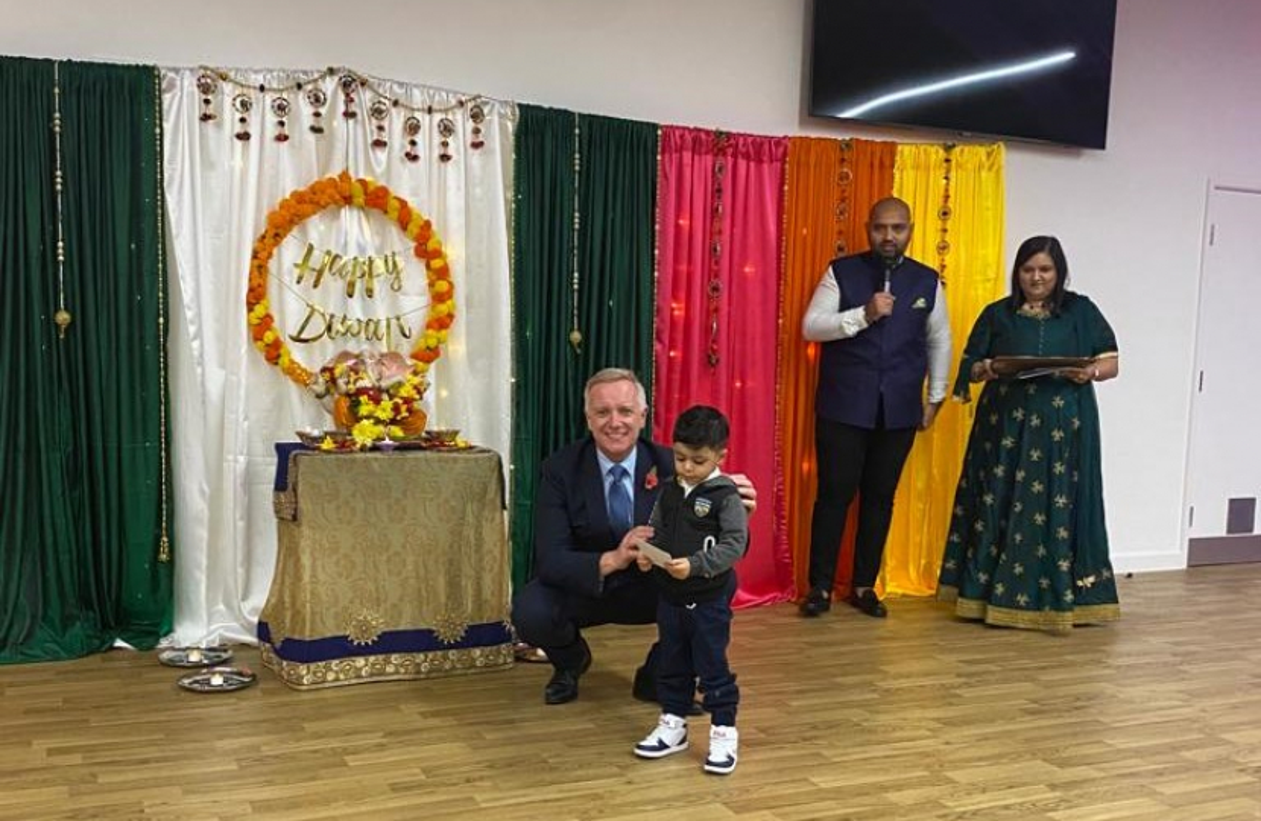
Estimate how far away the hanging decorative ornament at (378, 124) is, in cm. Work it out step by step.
Opposite edges: (379, 99), (379, 149)
Actual size ≈ 18.4 cm
Size in pixels = 149 - 99 = 50 px
Focal length ≈ 1160 px
Distance = focal length * actual size / size in pixels = 1160 * 18.4 / 50 = 426.9 cm
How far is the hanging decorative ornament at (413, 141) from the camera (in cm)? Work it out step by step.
Opposite edges: (412, 115), (412, 162)
Actual size ≈ 17.6 cm
Size in pixels = 162 - 115 = 47 px
Distance = focal length * actual size / size in pixels = 1160 * 17.6 / 47 = 434.4 cm
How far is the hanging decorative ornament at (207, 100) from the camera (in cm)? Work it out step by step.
Opposite edges: (204, 71), (208, 122)
Actual size ≈ 17.8 cm
Size in pixels = sqrt((208 - 204)^2 + (122 - 71)^2) = 51 px
Distance = focal length * actual size / size in pixels = 1160 * 17.8 / 51 = 404.9 cm
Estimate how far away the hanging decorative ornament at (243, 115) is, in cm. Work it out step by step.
Opposite edges: (242, 93), (242, 141)
Actual size ≈ 17.2 cm
Size in pixels = 141 - 93 = 48 px
Distance = focal length * actual size / size in pixels = 1160 * 17.2 / 48 = 415.7 cm
